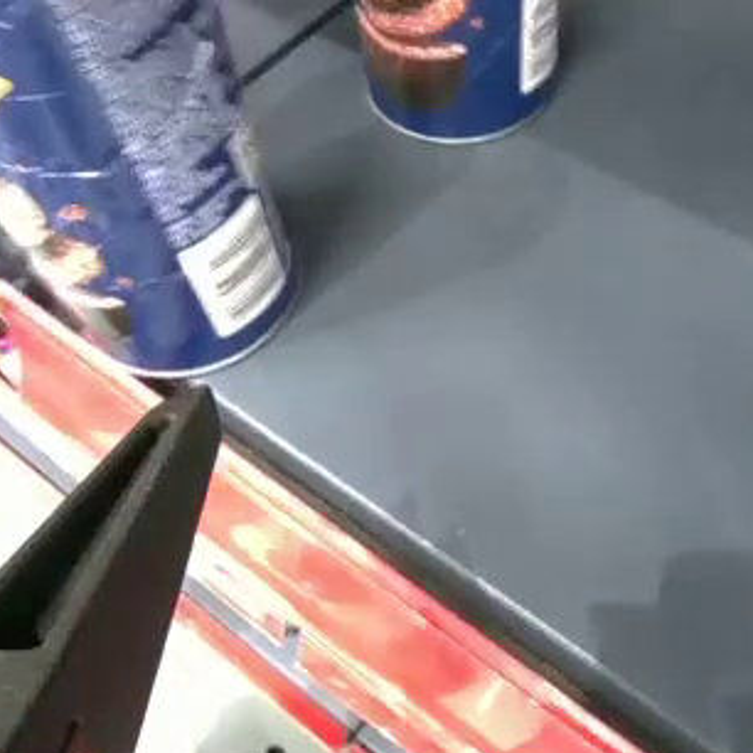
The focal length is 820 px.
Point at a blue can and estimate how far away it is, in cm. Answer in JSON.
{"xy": [461, 52], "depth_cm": 23.8}
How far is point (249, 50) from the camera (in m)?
0.292
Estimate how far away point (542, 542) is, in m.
0.194
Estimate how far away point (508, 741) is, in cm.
18.6
